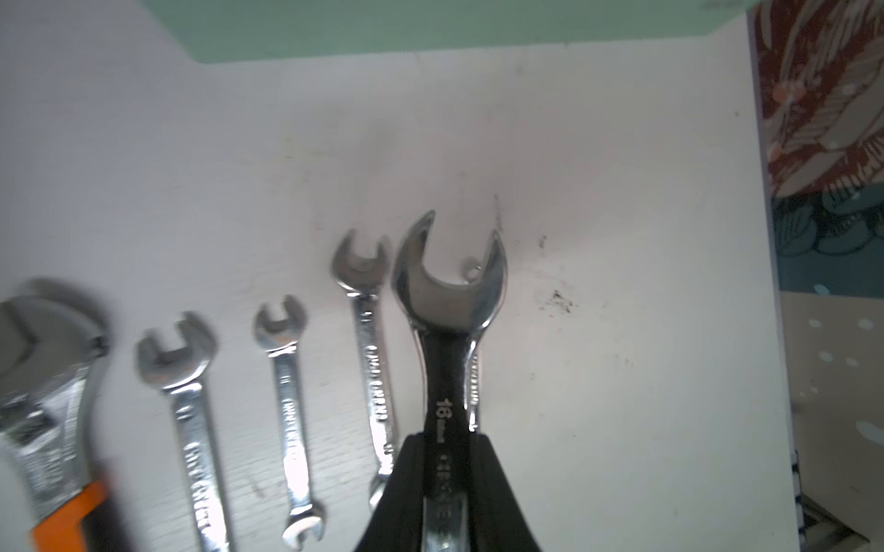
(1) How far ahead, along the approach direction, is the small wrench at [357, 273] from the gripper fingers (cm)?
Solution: 8.7
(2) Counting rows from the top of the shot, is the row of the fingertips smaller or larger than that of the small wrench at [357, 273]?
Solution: larger
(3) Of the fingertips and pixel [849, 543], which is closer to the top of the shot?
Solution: the fingertips
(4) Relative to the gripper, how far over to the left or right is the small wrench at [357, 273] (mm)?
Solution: left 46
